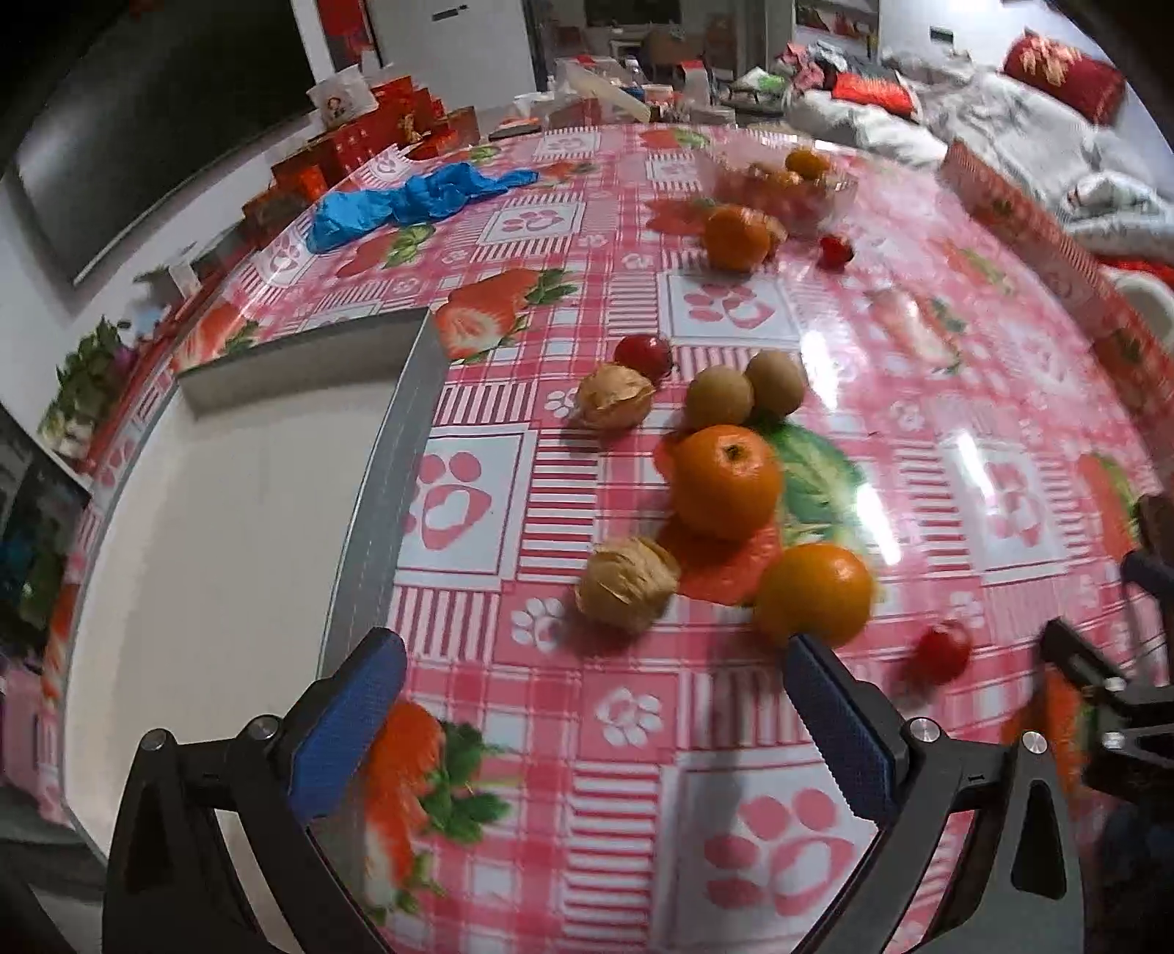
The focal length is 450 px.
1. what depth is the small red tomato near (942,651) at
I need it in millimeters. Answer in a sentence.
In camera coordinates, the small red tomato near (942,651) has a depth of 105 mm.
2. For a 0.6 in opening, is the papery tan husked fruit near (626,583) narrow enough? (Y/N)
N
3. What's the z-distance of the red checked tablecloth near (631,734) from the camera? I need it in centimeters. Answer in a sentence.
Seen from the camera, the red checked tablecloth near (631,734) lies at a depth of 12.1 cm.
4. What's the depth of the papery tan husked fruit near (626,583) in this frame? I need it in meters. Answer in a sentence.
Measured from the camera, the papery tan husked fruit near (626,583) is 0.122 m away.
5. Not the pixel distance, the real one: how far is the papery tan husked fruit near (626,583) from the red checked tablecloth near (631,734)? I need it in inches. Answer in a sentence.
The papery tan husked fruit near (626,583) and the red checked tablecloth near (631,734) sit about 1.8 in from each other.
